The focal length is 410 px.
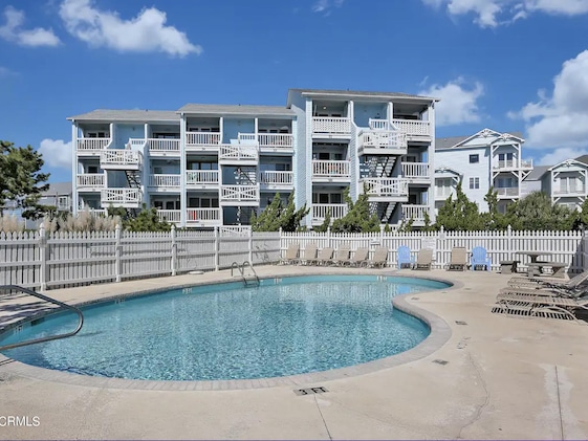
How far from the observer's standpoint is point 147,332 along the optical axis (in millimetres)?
8390

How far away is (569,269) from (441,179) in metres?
24.4

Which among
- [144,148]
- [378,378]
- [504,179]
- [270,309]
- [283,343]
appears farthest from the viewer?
[504,179]

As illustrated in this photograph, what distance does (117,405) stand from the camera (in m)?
3.92

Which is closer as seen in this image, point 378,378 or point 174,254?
point 378,378

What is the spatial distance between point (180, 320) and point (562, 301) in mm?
8174

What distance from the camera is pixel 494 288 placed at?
40.4 feet

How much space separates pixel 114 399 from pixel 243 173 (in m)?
25.8

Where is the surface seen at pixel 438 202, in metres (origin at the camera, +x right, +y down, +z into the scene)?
(14.26, -1.77, 40.96)

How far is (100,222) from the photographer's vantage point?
14498mm

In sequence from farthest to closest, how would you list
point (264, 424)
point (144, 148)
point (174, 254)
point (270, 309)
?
point (144, 148)
point (174, 254)
point (270, 309)
point (264, 424)

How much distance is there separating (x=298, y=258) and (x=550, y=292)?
1290 cm

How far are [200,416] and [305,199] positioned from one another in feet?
83.1

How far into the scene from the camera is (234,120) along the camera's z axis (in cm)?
3048

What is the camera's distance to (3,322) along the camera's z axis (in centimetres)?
774

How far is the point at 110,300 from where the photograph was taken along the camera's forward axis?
10922 mm

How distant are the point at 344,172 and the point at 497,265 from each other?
12930 millimetres

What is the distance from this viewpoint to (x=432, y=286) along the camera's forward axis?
591 inches

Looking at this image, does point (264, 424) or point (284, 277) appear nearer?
point (264, 424)

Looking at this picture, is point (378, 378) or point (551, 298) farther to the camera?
point (551, 298)

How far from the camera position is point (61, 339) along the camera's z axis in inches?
293

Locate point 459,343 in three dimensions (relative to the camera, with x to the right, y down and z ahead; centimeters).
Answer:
(251, 186, 630)

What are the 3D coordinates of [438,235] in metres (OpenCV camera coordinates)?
(6.65, 0.67, 19.09)
